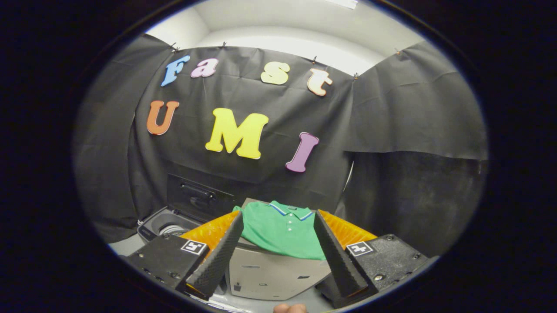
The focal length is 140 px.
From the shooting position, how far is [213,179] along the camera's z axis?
2.814ft

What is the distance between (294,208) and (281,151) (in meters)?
0.461

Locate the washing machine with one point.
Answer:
(167, 224)

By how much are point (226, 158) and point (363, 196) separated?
35.69 inches

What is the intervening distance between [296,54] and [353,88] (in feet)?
1.914

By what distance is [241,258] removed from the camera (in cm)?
31.2

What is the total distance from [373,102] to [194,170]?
1.318 metres

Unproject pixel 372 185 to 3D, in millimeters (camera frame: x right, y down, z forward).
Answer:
(528, 183, 683)

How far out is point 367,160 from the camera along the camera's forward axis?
77.9 centimetres

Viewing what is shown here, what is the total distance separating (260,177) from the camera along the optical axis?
89.8 centimetres

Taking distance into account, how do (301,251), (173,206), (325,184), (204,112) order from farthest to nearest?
(325,184) > (204,112) > (173,206) > (301,251)

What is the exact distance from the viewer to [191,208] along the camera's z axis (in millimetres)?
547

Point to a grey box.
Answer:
[272,272]

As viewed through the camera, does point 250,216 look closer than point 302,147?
Yes

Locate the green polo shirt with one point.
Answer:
(280, 231)

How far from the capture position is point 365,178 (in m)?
0.760

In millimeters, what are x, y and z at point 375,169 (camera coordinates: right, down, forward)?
(550, 79, 693)

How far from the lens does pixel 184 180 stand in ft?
1.758

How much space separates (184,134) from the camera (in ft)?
2.610
